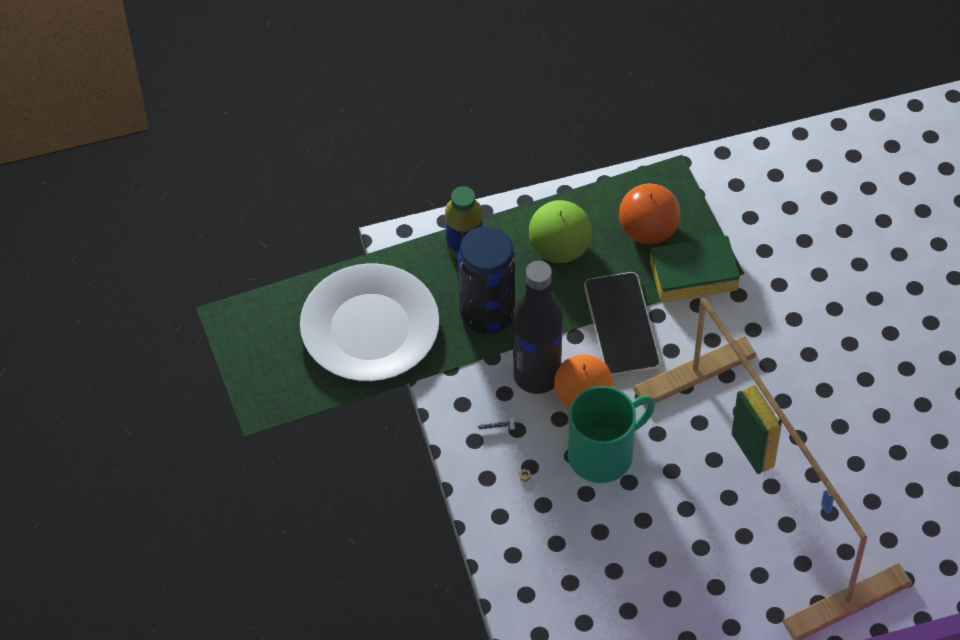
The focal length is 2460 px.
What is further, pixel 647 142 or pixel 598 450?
pixel 647 142

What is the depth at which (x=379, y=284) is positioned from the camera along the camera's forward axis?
124.00 inches

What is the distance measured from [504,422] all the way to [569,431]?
0.360ft

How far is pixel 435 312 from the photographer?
3117 mm

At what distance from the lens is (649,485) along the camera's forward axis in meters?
3.000

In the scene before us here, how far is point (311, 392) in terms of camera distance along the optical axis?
307.5 centimetres

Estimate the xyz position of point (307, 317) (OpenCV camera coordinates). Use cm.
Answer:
(-21.9, -0.3, 311.7)

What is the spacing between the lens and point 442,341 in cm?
311.3

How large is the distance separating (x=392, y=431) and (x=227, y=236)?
0.482 meters

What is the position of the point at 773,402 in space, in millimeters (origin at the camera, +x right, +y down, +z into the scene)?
(341, 96, 2860)

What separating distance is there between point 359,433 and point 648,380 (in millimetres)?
1013

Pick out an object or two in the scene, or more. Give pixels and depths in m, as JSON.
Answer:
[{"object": "mug", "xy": [604, 432], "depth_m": 3.036}]

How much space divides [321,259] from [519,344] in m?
1.229

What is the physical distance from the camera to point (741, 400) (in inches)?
113.91

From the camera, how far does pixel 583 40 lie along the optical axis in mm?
4422

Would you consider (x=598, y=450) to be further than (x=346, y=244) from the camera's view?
No

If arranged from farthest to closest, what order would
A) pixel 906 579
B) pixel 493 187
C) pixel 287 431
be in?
pixel 493 187
pixel 287 431
pixel 906 579

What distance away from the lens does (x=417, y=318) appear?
3121 millimetres
